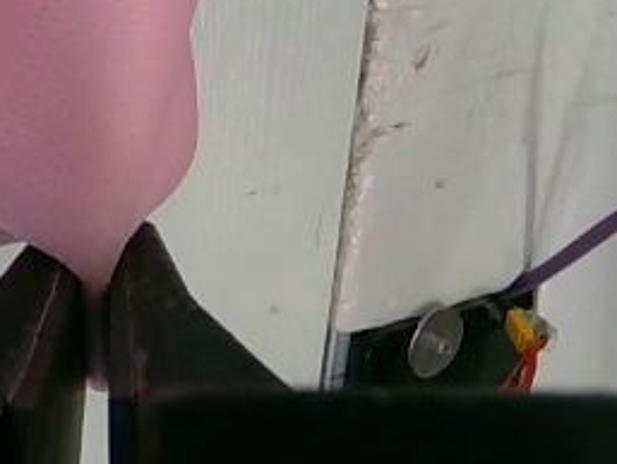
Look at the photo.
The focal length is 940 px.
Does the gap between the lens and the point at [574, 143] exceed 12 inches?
yes

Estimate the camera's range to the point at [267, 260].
0.326 metres

